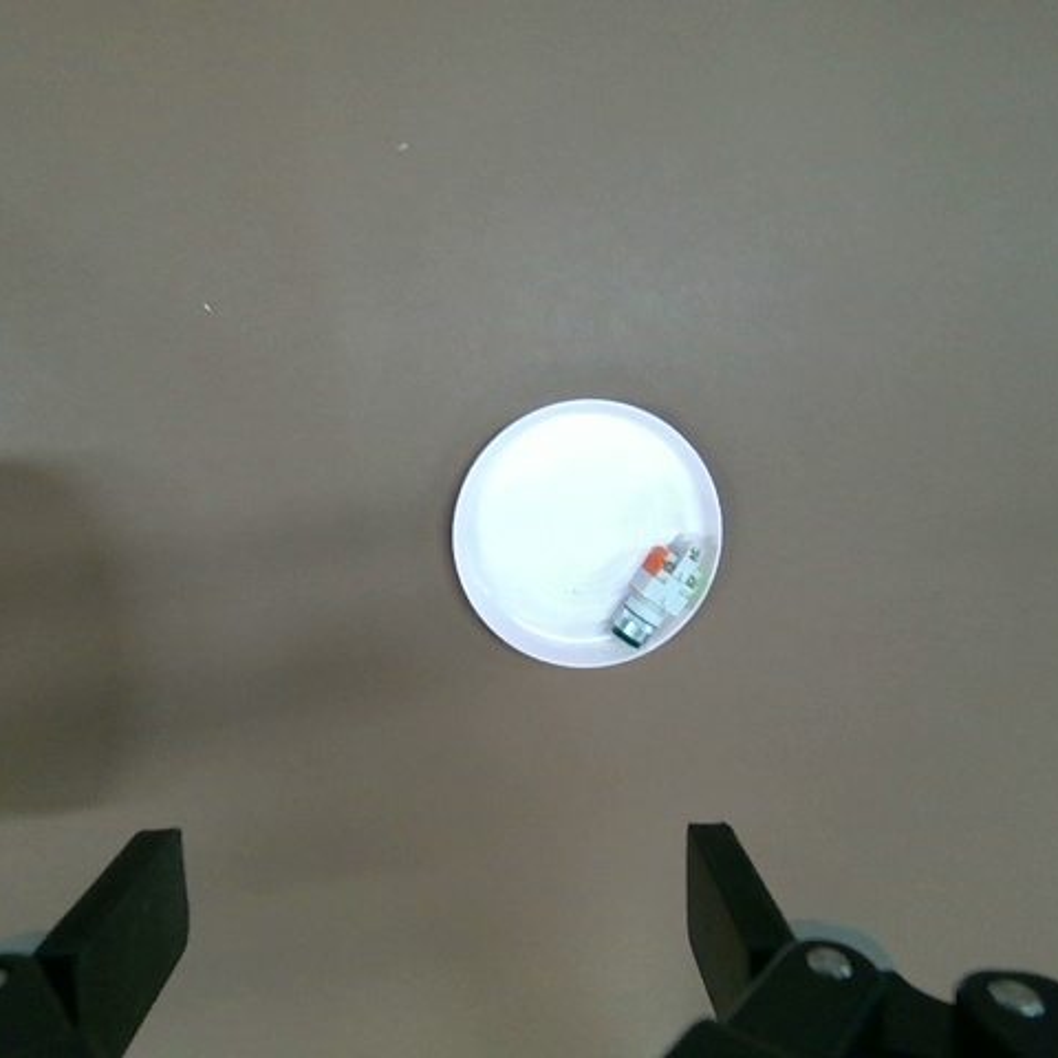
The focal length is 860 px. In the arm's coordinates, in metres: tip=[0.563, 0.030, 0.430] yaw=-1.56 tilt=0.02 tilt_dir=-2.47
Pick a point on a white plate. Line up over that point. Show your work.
White plate: pixel (587, 483)
Going straight down, the gripper lands at: (461, 538)
Offset right in the image ≈ 0.087 m
Offset up in the image ≈ 0.034 m
Image right, in the arm's axes = (cos(yaw), sin(yaw)) = (cos(-1.56), sin(-1.56)) = (0.011, -1.000)
Image up, in the arm's axes = (-sin(yaw), cos(yaw)) = (1.000, 0.011)
Move = offset right * image right + offset up * image up = 0.087 * (0.011, -1.000) + 0.034 * (1.000, 0.011) = (0.035, -0.087) m
New position = tip + move = (0.563, 0.030) + (0.035, -0.087) = (0.598, -0.057) m
Distance to move = sqrt(0.035^2 + (-0.087)^2) = 0.094 m
Lined up before the move (within 0.02 m)? 0.094 >= 0.02, so no
